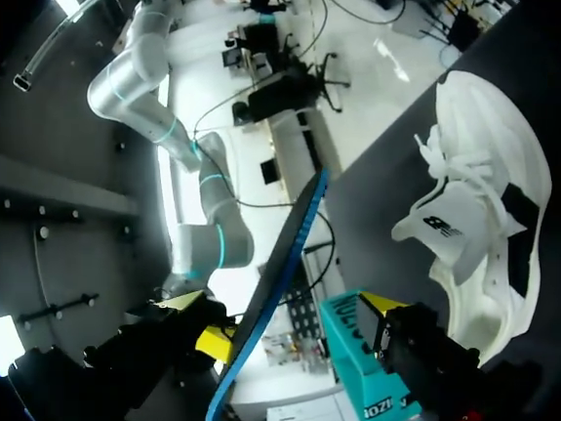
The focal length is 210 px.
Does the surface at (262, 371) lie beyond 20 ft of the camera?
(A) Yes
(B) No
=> B
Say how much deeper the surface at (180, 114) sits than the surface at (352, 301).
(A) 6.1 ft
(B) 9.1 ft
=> B
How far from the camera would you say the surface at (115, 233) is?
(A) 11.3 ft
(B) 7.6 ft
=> B
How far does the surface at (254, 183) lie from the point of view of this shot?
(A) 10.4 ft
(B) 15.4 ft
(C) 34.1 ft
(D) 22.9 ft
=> A
